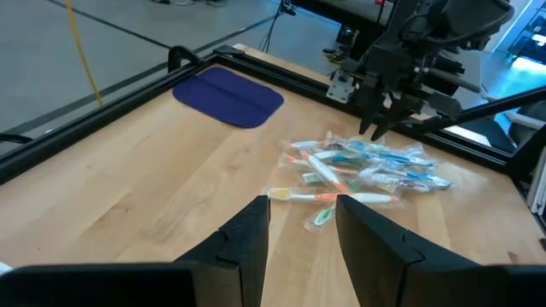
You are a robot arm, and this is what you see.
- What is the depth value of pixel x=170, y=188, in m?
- Roughly 0.349 m
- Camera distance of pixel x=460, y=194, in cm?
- Roughly 49.9 cm
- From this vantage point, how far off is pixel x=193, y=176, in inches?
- Roughly 14.8 in
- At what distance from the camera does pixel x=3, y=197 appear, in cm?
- Roughly 28.8 cm
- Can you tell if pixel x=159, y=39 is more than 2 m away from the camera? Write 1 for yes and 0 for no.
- 1
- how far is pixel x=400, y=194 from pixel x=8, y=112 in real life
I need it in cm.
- Roughly 202.3 cm
